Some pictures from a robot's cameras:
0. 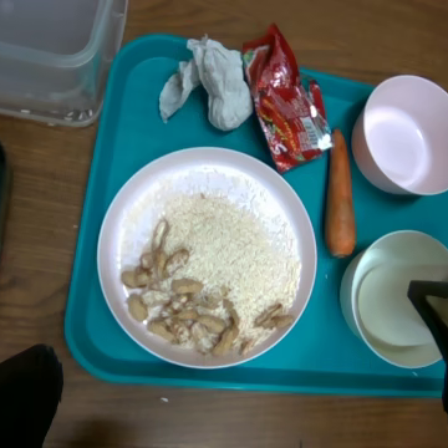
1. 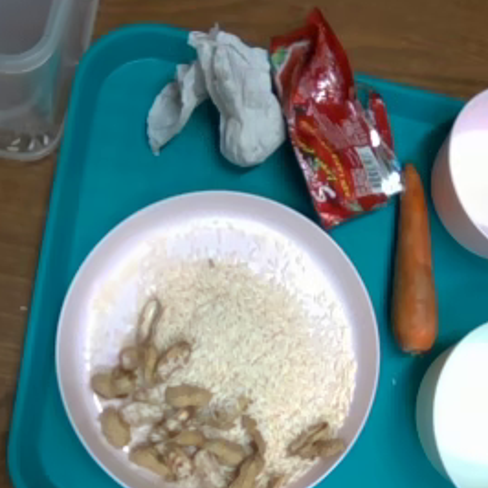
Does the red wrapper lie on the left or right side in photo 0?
right
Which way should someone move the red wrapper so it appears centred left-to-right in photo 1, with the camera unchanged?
left
